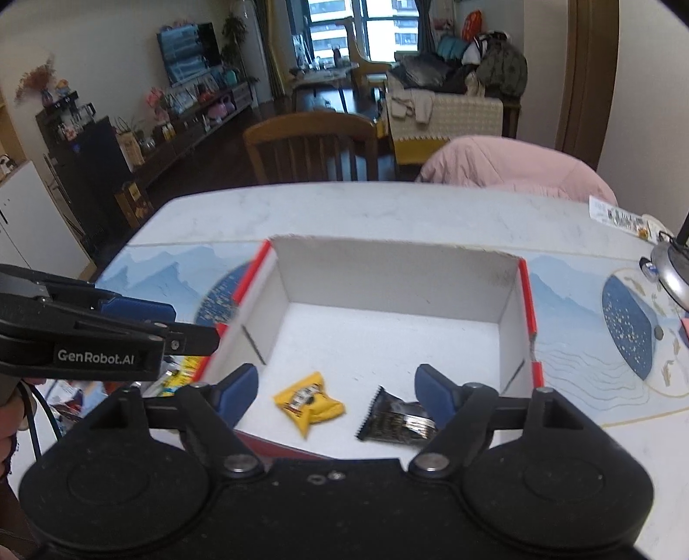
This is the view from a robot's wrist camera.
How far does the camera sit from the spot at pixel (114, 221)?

It's 198.3cm away.

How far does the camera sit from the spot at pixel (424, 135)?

It's 175.9cm away.

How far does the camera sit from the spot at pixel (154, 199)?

It's 234.8cm away.

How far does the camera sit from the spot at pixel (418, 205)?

It's 56.1cm away.

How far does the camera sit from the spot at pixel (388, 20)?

It's 340.3cm away.

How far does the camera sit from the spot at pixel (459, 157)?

It's 72.6cm away.

